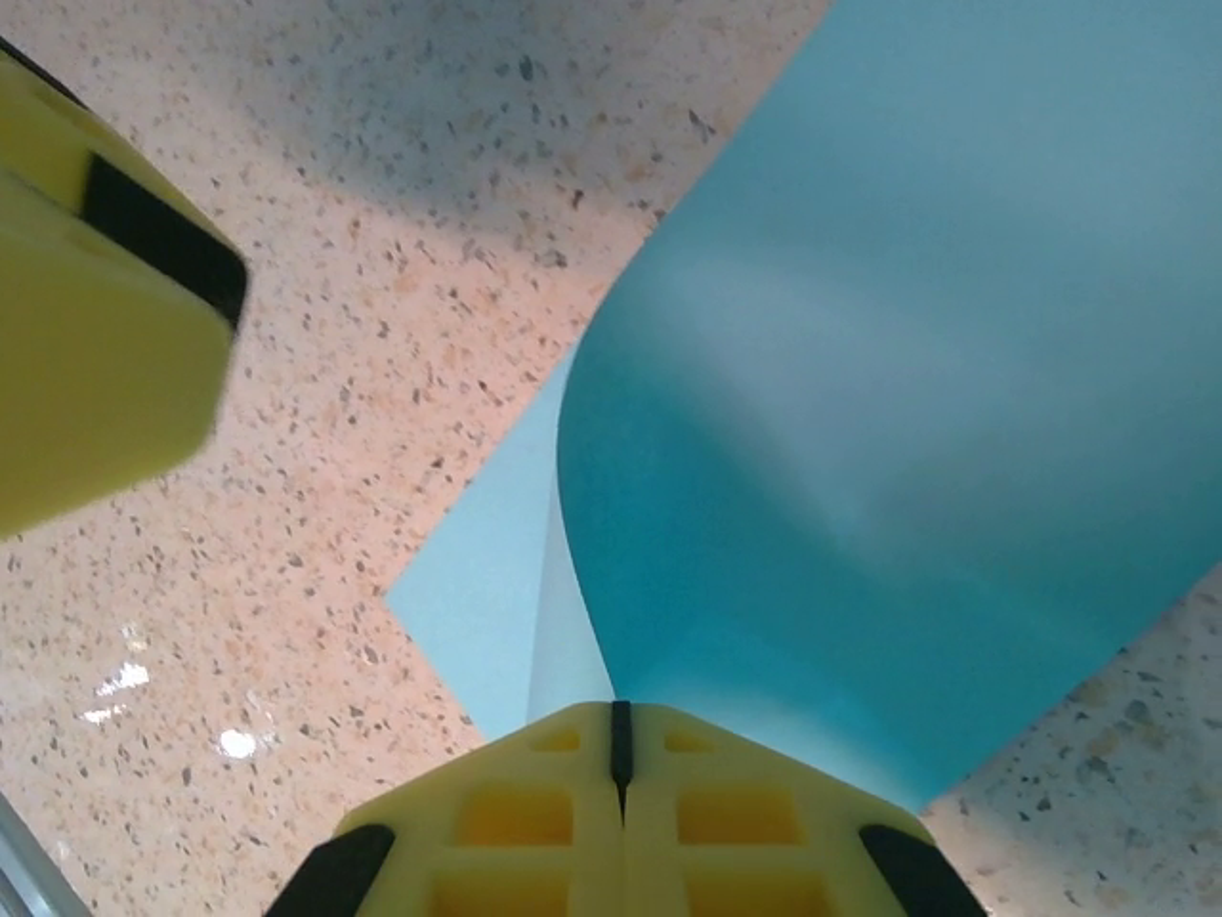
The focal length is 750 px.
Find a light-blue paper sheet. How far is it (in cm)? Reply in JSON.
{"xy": [863, 472], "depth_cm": 11.8}
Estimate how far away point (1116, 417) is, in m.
0.103
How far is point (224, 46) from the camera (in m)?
0.186
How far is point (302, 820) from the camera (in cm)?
17.6
